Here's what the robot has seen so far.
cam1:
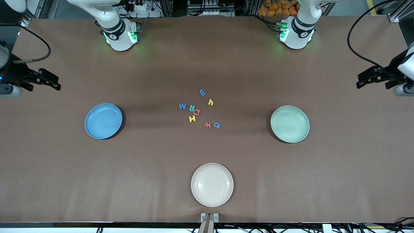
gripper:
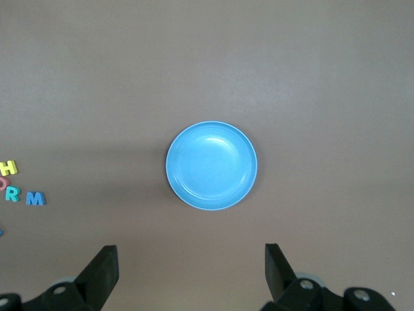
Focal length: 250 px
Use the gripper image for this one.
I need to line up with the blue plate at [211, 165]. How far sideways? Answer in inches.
Right by 0.9 in.
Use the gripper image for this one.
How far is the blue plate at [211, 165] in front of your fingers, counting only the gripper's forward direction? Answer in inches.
15.9 in.
